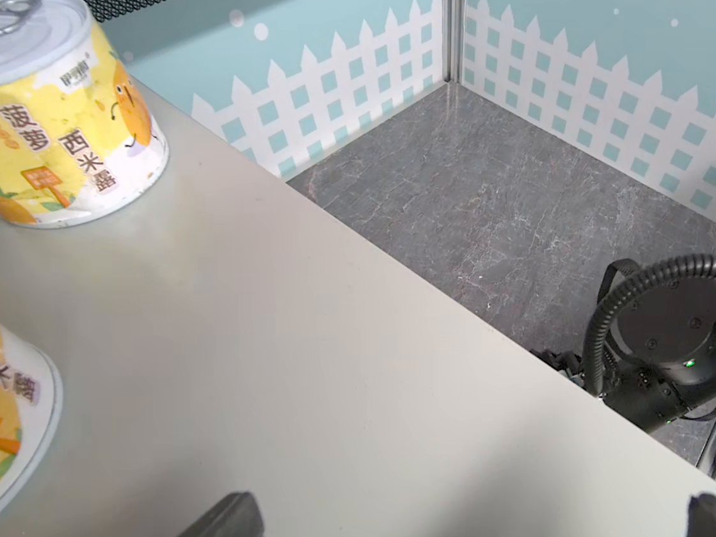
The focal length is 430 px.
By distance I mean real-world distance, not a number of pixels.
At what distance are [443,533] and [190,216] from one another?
0.17m

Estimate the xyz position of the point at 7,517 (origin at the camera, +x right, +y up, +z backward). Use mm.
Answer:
(-98, -68, -155)

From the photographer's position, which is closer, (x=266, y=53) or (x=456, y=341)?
(x=456, y=341)

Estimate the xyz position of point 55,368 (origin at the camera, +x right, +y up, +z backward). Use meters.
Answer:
(-0.102, -0.033, -0.183)

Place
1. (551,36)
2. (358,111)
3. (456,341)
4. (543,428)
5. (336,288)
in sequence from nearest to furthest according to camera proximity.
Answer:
(543,428) → (456,341) → (336,288) → (551,36) → (358,111)

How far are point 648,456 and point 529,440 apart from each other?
0.04 metres

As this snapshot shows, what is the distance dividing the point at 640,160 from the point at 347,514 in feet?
2.62

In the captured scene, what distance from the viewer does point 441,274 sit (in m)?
0.61

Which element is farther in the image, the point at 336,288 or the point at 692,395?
the point at 692,395

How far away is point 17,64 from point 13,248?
73 millimetres

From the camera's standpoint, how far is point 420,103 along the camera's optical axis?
0.87m

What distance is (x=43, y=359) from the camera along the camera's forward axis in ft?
0.60

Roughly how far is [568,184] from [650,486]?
66.1 cm

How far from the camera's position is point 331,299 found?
18.3 cm

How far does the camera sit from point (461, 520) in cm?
12.6

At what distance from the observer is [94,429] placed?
0.550 ft

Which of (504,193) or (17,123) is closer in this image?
(17,123)

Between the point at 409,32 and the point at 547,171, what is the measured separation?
0.37m

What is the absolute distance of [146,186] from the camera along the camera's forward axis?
0.24 m

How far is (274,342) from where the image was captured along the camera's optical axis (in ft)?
0.58

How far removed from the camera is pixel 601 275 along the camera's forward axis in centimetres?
56.5

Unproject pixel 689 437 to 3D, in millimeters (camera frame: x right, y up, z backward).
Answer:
(383, -186, -420)

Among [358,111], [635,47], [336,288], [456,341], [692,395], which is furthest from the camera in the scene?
[358,111]
